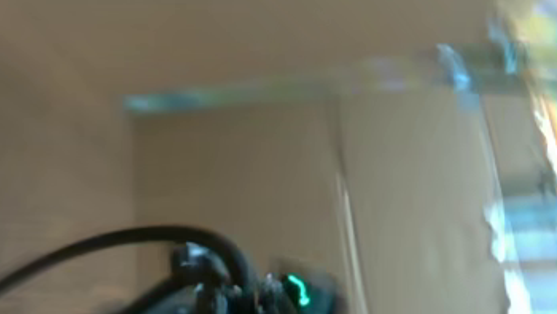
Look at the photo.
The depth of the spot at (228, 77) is 1071 millimeters.
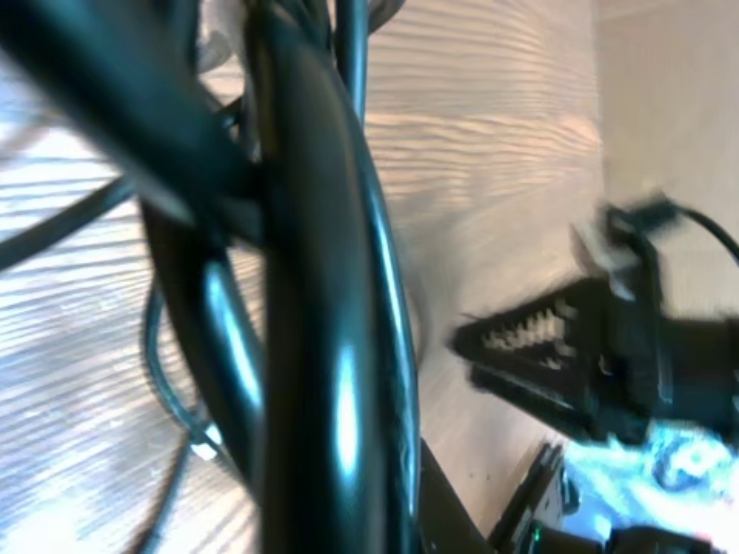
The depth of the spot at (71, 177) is 172 millimeters.
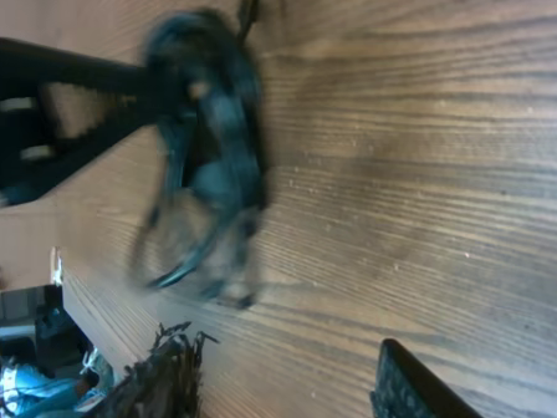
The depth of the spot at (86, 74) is 174 millimeters.
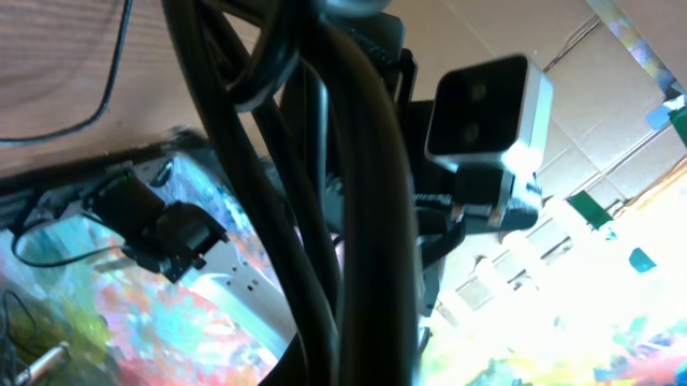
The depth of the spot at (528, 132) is 131 millimeters.
